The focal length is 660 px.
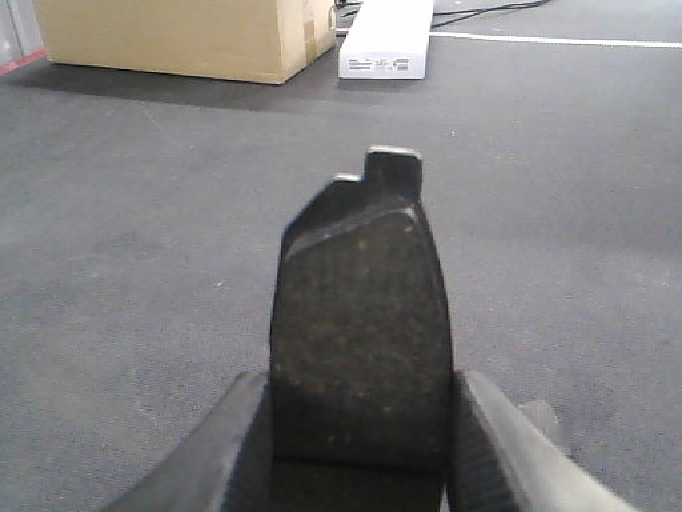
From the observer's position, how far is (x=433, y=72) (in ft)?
3.607

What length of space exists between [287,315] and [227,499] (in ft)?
0.134

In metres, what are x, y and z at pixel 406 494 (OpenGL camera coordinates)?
(0.012, -0.044, -0.121)

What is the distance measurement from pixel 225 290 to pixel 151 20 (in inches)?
26.34

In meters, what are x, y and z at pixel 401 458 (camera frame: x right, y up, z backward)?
(0.011, -0.037, -0.120)

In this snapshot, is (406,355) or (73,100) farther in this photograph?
(73,100)

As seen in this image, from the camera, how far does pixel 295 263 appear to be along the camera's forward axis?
119mm

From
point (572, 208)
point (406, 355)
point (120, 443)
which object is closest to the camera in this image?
point (406, 355)

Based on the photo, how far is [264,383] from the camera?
0.121 metres

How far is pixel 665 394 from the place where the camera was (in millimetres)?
460

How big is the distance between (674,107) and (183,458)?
0.995 metres

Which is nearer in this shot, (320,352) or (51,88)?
(320,352)

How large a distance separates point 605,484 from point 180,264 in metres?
0.411

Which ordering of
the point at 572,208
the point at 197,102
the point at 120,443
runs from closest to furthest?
the point at 120,443
the point at 572,208
the point at 197,102

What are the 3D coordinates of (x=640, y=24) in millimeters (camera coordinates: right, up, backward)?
(596, 462, -1304)

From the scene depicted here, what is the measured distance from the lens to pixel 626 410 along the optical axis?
1.473 feet

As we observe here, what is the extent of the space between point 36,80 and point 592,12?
1.107 metres

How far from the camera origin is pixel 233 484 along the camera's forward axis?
0.291ft

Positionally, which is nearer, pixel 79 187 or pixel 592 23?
pixel 79 187

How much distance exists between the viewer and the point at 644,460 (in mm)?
413

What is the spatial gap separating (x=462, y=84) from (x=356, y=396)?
98.9 centimetres

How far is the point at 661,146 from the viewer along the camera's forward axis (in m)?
0.818

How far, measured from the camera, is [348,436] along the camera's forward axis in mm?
120
